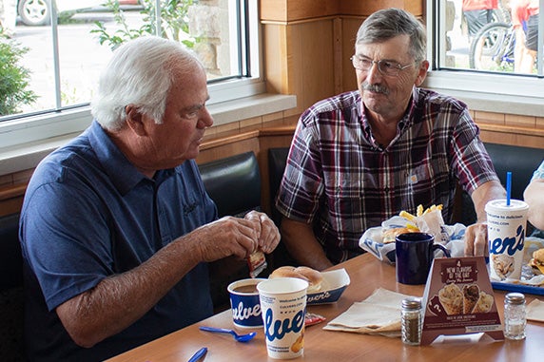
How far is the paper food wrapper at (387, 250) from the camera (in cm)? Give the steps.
Endpoints: (361, 237), (463, 249)
Physical span ≈ 23.5 cm
Span in pixels = √((463 − 361)² + (249 − 237)²) = 103 px
Focal length ≈ 1240 px
Depth = focal length × physical span / span in pixels = 1240 × 23.5 / 103 = 282.9 cm
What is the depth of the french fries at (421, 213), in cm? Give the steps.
Endpoints: (400, 216), (441, 204)
Physical span ≈ 9.9 cm
Span in pixels = √((441 − 400)² + (216 − 204)²) = 43 px
Depth = focal length × physical span / span in pixels = 1240 × 9.9 / 43 = 285.5 cm
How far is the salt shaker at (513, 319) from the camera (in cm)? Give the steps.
Endpoints: (514, 292), (515, 340)
Physical span ≈ 8.9 cm
Span in pixels = √((515 − 514)² + (340 − 292)²) = 48 px
Depth = focal length × physical span / span in pixels = 1240 × 8.9 / 48 = 229.9 cm
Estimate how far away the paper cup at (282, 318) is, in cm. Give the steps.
Endpoints: (282, 277), (282, 359)
Physical span ≈ 14.9 cm
Span in pixels = 359 − 277 = 82 px
Depth = focal length × physical span / span in pixels = 1240 × 14.9 / 82 = 225.3 cm
